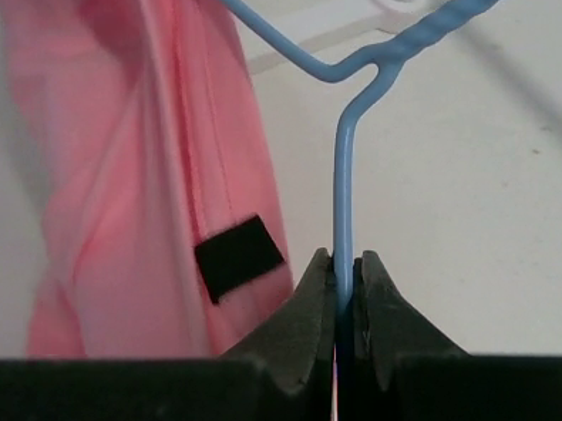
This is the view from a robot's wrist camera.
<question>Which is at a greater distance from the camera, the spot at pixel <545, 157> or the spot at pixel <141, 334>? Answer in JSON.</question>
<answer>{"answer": "spot at pixel <545, 157>"}</answer>
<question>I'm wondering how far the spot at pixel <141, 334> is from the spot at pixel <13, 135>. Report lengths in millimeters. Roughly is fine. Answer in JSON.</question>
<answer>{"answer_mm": 262}</answer>
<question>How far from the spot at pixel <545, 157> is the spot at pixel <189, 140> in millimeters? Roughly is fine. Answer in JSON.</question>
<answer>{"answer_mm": 361}</answer>
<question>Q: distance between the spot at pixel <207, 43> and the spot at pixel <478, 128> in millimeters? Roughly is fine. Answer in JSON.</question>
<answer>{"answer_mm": 321}</answer>
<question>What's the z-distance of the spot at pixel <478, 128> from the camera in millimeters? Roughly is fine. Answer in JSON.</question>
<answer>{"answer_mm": 434}</answer>
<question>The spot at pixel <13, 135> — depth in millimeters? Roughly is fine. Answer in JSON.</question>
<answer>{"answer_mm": 384}</answer>
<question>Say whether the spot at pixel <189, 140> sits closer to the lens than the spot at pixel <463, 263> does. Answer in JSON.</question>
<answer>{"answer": true}</answer>
